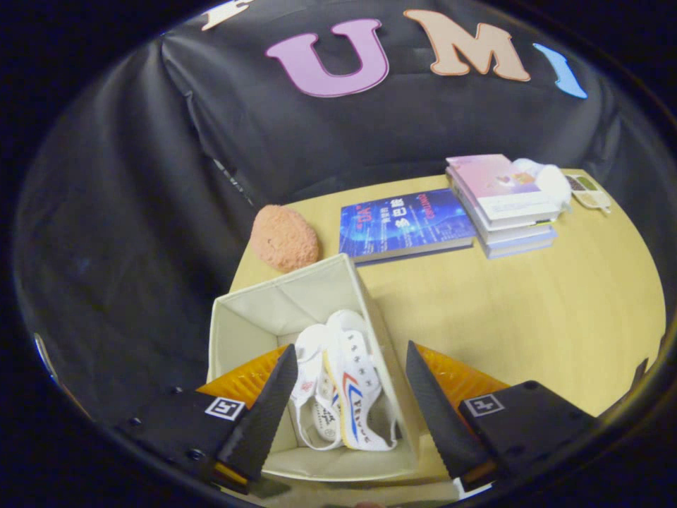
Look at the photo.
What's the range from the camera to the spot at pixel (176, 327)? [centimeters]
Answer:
About 53.1 cm.
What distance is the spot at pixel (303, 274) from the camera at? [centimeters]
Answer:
About 26.2 cm.
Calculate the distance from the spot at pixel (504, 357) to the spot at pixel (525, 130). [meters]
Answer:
About 0.716 m.
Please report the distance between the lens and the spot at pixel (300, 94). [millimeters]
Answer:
About 494 mm.
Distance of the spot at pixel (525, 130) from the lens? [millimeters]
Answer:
About 424 mm.
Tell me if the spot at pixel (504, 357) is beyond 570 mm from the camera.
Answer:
No.
